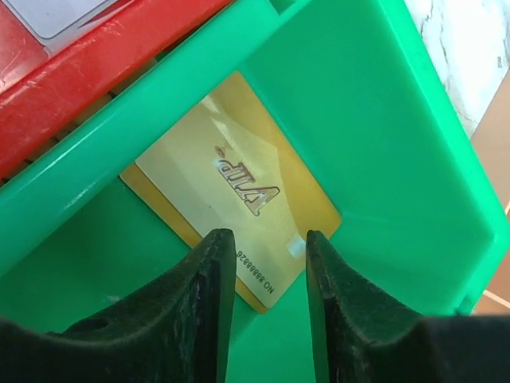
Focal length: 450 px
> Which half of the picture would contain the part of the green bin at (x=63, y=243), left or right, after a flip that keeps the top and bottom edges where they are?
A) right B) left
A)
> Would nudging the camera rightward bring the green bin at (x=63, y=243) closer to the middle of the view?
A) no B) yes
A)
